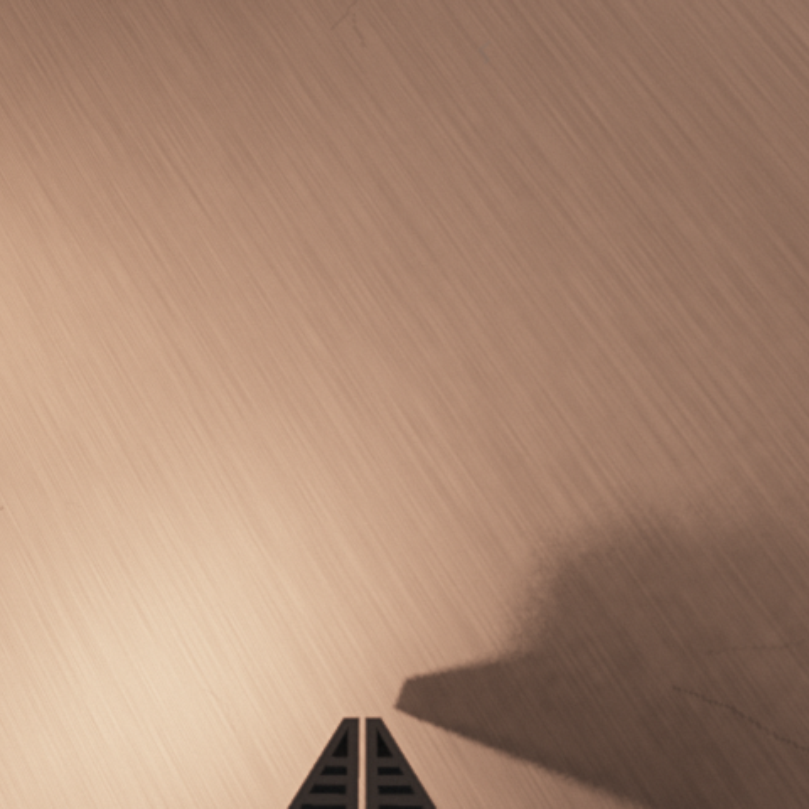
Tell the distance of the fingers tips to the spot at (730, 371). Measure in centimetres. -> 8.1 centimetres.
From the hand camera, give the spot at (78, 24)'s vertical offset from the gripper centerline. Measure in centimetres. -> Up 10.9 centimetres.
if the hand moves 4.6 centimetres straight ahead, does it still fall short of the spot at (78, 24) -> Yes.
